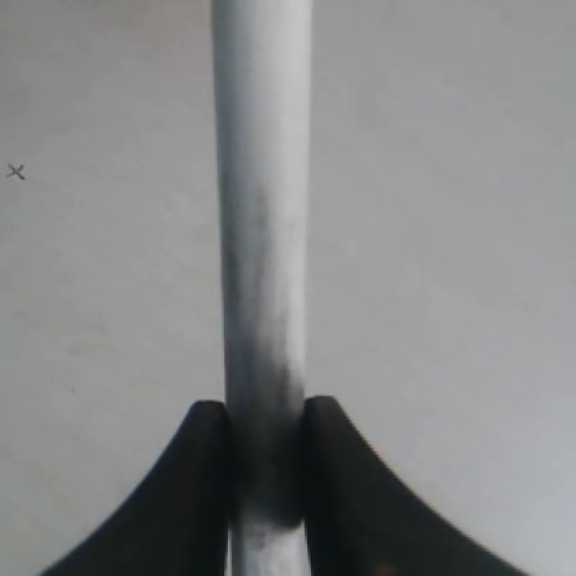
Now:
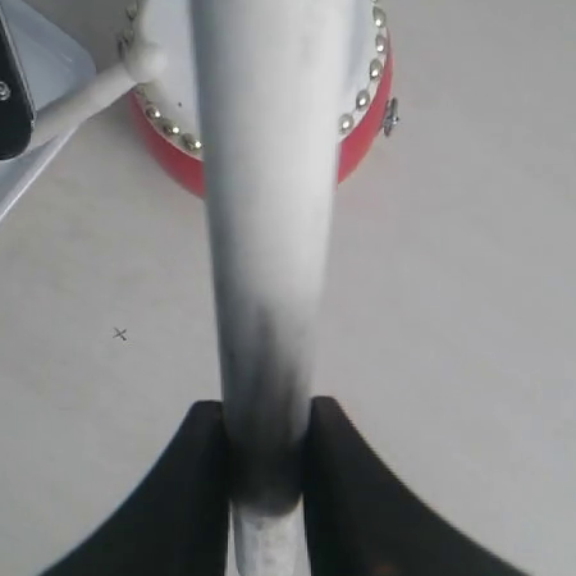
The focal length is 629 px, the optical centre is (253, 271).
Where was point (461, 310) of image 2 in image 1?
[462, 116]
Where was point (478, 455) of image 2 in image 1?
[475, 297]
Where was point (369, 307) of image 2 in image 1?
[342, 119]
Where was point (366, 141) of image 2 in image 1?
out of view
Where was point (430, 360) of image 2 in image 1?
[420, 184]
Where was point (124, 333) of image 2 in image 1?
[22, 170]
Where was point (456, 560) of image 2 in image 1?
on the gripper
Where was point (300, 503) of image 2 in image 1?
moved
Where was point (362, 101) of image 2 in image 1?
out of view
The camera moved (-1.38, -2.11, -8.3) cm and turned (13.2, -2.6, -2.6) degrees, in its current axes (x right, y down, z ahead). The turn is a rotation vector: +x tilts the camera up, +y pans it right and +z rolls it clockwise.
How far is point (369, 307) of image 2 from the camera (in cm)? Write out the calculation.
In image 1: (342, 119)
Lens distortion: small
With the camera's turn undone = (342, 119) rotated by (-13.2, 2.6, 2.6) degrees = (372, 271)
Shift in y = 271 − 307 = -36 px
Pixels from centre = 271 − 271 = 0 px
Depth = (focal length × move down − pixels from centre × move ahead) / shift = (629 × (-2.11) − 0 × (-8.3)) / (-36) = (-1327.19 − 0) / (-36) = -1327.19 / (-36) = 36.9 cm
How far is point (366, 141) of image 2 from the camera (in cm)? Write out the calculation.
In image 1: out of view, so can't triangulate
Estimated depth ≈ 31.2 cm
